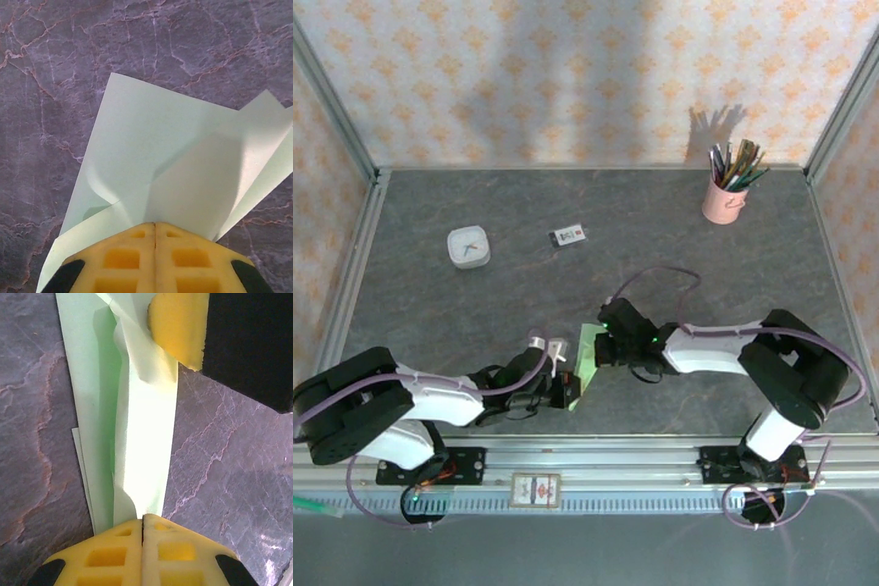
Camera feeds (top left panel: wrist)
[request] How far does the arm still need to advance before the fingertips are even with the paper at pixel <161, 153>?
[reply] About 1.4 centimeters.
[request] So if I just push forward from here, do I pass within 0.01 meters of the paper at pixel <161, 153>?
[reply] No.
